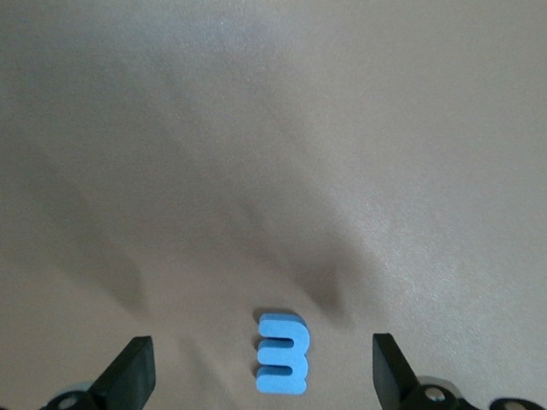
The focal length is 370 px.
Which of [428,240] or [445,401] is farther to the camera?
[428,240]

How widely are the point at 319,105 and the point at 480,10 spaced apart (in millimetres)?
83

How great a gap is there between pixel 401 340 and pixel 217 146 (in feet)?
0.42

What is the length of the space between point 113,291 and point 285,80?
13.0 cm

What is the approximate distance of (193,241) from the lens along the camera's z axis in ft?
0.58

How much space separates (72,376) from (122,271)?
0.06 m

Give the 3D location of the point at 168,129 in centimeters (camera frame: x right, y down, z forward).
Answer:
(-4.9, -3.5, 17.4)

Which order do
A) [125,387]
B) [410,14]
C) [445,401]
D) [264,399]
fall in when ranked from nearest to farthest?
1. [445,401]
2. [125,387]
3. [410,14]
4. [264,399]

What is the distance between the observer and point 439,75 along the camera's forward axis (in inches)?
6.47

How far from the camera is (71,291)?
7.24 inches

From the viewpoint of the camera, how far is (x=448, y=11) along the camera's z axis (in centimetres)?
16.1

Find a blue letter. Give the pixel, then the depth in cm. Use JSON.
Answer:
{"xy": [282, 354], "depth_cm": 17.3}

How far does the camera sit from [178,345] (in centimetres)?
18.4

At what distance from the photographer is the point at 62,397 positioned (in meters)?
0.11

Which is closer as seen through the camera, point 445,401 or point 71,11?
point 445,401

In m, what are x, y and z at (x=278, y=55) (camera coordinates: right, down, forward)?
(0.002, -0.068, 0.167)

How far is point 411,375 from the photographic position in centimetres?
11.4

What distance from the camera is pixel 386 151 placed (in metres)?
0.17
